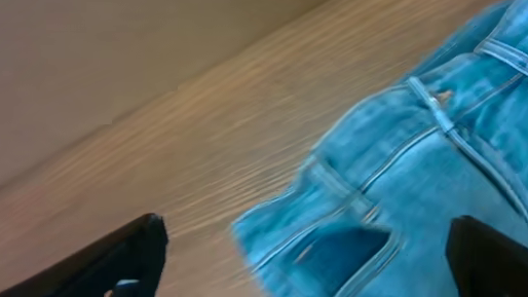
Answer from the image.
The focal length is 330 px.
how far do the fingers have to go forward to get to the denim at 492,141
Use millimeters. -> 103 mm
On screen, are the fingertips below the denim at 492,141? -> yes
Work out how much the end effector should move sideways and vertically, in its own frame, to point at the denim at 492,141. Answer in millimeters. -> right by 111 mm and down by 28 mm
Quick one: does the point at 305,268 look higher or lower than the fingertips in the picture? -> lower
